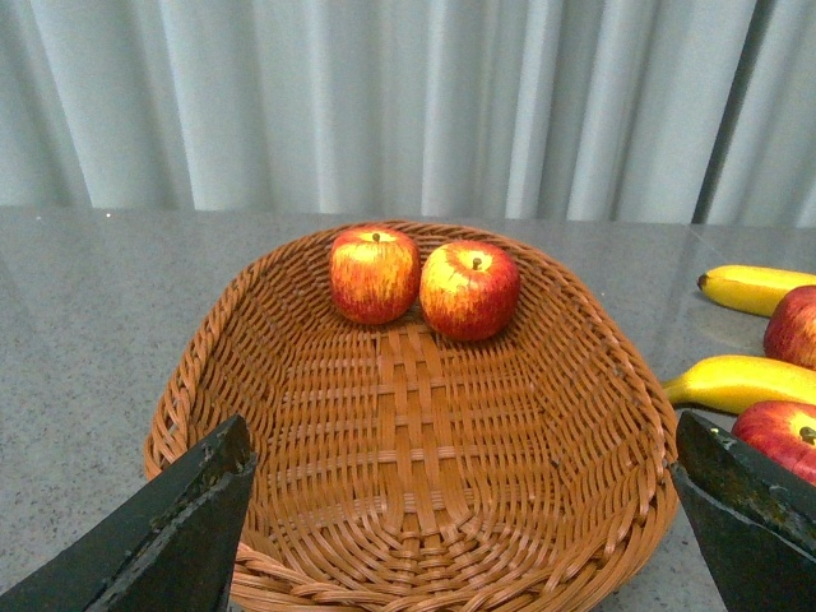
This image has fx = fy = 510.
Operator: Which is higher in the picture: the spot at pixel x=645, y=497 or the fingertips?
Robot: the fingertips
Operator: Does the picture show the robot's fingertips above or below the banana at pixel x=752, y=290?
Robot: below
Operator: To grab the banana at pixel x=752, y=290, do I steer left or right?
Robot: right
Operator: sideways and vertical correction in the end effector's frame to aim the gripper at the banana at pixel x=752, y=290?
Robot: 0.290 m to the right and 0.131 m down
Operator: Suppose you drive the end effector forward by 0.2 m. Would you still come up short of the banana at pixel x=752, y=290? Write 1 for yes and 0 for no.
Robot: 1
